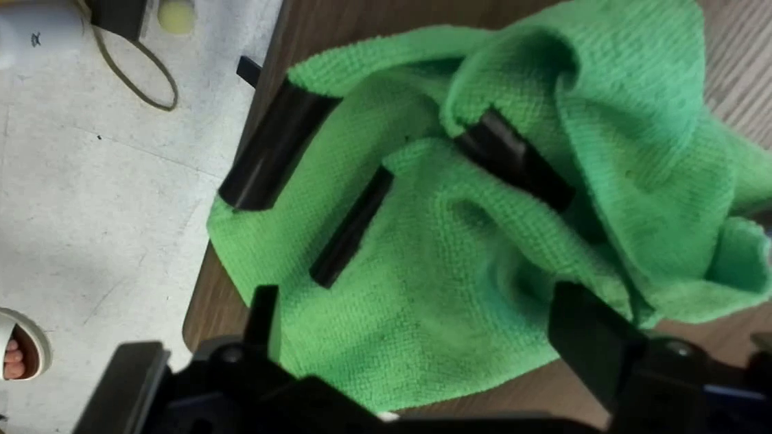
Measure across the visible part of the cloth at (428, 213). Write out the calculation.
Physical size ≈ 16.7 cm
Opposite edges: (229, 275), (722, 122)
Apparent size = sqrt((722 - 229)^2 + (275 - 122)^2) = 516 px
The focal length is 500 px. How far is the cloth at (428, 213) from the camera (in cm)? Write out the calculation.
Distance = focal length * physical size / apparent size = 500 * 16.7 / 516 = 16.2 cm
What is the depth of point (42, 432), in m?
1.268
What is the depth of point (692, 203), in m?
0.146
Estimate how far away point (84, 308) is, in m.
1.079
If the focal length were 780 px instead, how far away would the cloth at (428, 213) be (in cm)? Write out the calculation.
Distance = focal length * physical size / apparent size = 780 * 16.7 / 516 = 25.2 cm
